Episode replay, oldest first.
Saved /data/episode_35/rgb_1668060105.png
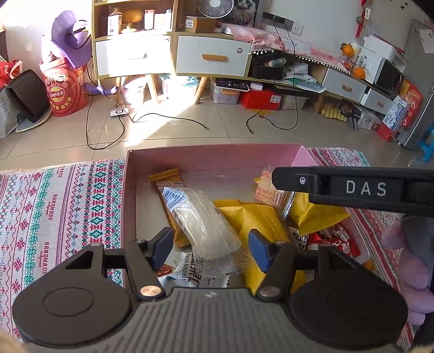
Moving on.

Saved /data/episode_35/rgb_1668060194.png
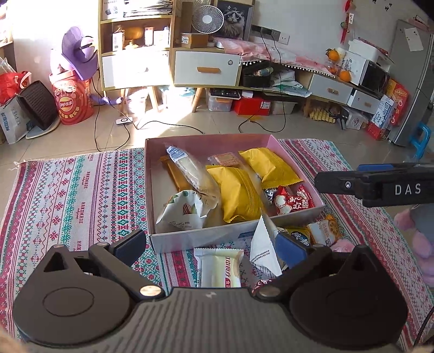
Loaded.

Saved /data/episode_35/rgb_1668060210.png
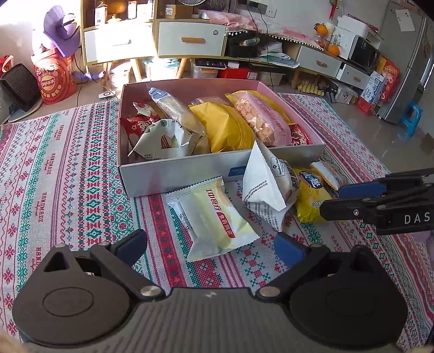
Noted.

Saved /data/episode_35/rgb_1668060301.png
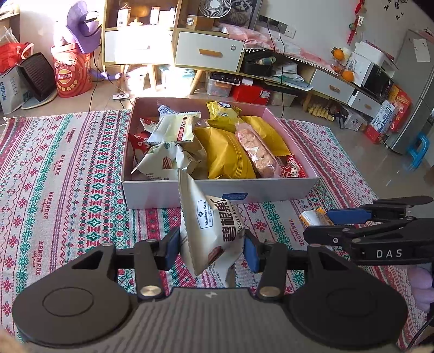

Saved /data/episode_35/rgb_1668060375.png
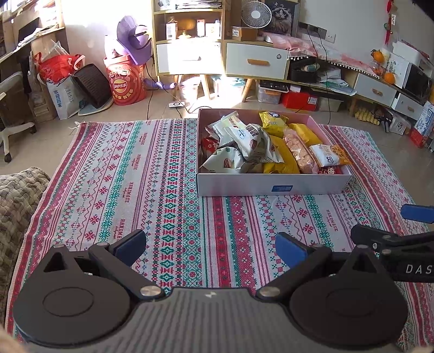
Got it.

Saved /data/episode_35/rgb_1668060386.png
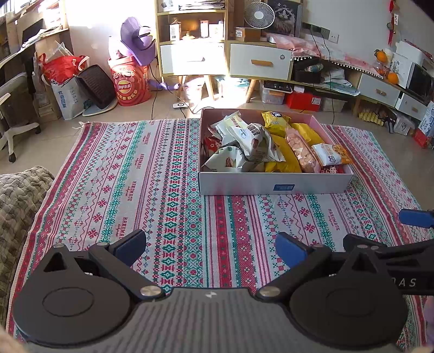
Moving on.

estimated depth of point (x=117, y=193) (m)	0.30
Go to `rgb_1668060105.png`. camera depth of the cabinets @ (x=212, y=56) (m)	0.83
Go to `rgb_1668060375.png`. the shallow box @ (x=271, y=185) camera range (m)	0.28
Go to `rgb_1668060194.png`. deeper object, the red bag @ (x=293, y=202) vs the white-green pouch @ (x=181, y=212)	red bag
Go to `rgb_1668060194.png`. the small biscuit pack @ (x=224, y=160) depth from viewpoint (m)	0.35
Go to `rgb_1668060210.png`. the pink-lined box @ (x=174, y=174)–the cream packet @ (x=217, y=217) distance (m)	0.06
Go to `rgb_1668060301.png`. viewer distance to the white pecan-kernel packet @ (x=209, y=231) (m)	0.12
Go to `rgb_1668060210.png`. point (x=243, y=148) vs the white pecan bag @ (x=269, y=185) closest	white pecan bag @ (x=269, y=185)
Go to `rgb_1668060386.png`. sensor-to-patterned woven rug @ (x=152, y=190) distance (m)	0.31
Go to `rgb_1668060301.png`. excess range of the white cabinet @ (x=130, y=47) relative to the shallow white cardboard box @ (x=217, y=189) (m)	0.59
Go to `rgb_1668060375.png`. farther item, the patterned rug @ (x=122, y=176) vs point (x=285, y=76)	point (x=285, y=76)
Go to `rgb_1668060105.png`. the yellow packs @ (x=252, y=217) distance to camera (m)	0.18
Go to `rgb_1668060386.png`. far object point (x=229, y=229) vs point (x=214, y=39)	point (x=214, y=39)
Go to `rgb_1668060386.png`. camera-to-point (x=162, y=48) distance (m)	0.92
